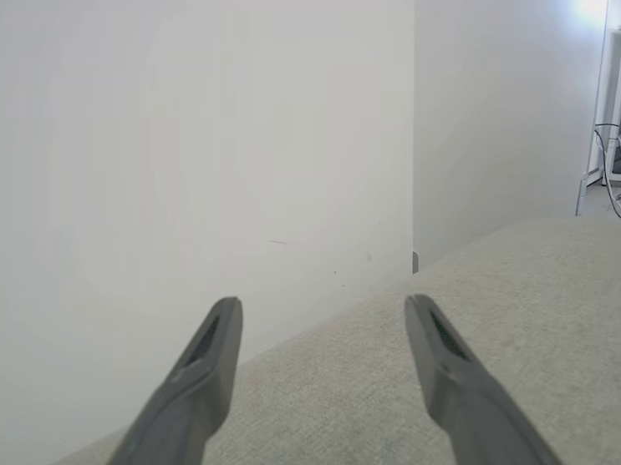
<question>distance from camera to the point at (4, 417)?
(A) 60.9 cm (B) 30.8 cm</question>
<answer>(B)</answer>
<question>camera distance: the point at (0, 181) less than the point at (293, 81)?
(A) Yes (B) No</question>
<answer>(A)</answer>
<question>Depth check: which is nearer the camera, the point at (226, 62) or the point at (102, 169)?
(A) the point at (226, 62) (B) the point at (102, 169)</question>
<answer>(B)</answer>
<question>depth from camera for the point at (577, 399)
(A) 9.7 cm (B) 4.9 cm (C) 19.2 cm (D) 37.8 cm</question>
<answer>(C)</answer>
